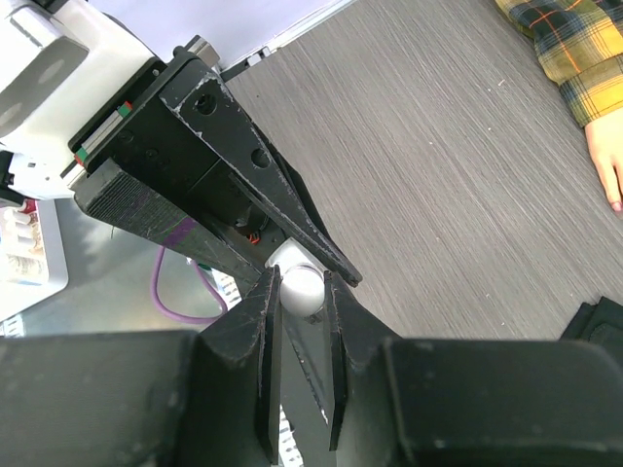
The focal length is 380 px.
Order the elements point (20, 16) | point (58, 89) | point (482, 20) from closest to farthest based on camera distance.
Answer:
1. point (20, 16)
2. point (58, 89)
3. point (482, 20)

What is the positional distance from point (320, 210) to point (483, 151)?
218 mm

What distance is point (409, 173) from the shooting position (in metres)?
0.491

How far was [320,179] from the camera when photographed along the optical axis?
52.4 centimetres

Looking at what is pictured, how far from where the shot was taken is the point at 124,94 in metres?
0.143

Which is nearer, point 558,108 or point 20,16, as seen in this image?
point 20,16

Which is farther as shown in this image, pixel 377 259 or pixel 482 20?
pixel 482 20

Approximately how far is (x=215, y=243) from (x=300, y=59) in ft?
1.616

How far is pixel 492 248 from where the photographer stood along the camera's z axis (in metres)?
0.443

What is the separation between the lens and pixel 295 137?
551 millimetres

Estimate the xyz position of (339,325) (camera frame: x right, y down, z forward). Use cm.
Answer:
(0.6, 2.2, 9.2)

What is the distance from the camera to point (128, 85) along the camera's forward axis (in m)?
0.142

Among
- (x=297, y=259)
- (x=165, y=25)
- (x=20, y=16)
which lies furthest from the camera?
(x=165, y=25)

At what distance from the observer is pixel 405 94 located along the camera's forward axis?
0.518m

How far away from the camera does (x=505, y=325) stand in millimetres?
420

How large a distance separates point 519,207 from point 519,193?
0.018 metres

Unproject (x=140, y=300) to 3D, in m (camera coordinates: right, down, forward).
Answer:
(-0.253, 0.098, 0.556)

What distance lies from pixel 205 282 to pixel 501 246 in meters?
0.383

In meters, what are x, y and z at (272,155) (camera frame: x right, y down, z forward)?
(-0.019, -0.036, 0.176)

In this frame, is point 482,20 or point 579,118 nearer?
point 579,118

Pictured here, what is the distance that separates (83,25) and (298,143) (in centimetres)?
43.7

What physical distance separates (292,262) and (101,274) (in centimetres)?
52.0

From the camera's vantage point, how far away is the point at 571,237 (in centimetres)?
42.2
